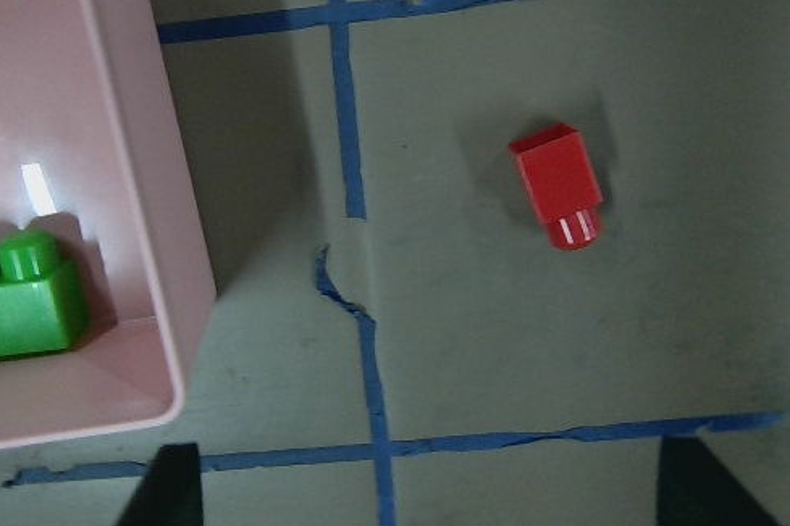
Prompt: To aim at the red block seen at (566, 196), where should the TCP go, across and up or down in millimetres? No need to be exact. Digits only. Count right and up as positive.
Response: [79, 37]

Prompt: how far are the fingertips from the green block seen at (8, 300) in millimetres? No need to be exact. Digits only.
Response: 282

Prompt: By how much should the gripper move forward to bring its tips level with the red block seen at (566, 196) in millimetres? No need to be exact. Digits only.
Response: 194

